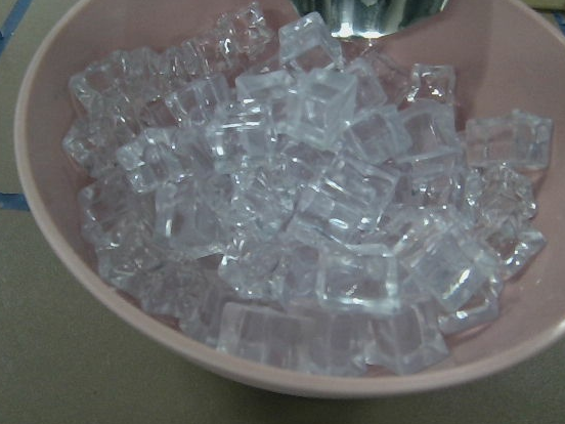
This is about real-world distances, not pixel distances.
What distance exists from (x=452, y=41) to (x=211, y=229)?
146mm

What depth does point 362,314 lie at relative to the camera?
0.161 meters

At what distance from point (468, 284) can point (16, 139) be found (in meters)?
0.153

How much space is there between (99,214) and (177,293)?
0.125 ft

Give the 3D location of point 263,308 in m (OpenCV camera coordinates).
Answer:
(-0.006, 0.033, 0.161)

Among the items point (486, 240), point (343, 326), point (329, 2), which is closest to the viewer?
point (343, 326)

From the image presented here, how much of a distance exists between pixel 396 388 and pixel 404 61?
0.579 ft

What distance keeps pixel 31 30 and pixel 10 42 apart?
0.017 m

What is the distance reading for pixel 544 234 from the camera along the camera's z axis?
0.596 feet

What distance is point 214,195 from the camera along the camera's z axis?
0.178 meters

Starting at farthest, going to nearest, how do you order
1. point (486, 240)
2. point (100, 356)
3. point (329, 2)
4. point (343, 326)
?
point (329, 2) > point (100, 356) > point (486, 240) > point (343, 326)

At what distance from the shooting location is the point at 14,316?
20.8cm

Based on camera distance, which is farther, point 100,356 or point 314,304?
point 100,356

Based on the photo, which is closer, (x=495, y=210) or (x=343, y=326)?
(x=343, y=326)

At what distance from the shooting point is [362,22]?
230 millimetres

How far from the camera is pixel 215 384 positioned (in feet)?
0.653

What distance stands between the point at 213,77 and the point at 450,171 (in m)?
0.111

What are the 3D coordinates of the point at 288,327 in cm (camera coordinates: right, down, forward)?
(0.2, 3.7, 15.5)

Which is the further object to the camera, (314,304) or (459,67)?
(459,67)

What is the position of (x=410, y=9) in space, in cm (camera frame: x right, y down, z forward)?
(6.0, -9.4, 22.3)

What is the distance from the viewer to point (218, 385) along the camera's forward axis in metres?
0.199

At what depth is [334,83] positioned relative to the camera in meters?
0.198

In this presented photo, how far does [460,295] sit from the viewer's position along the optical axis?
0.166 m
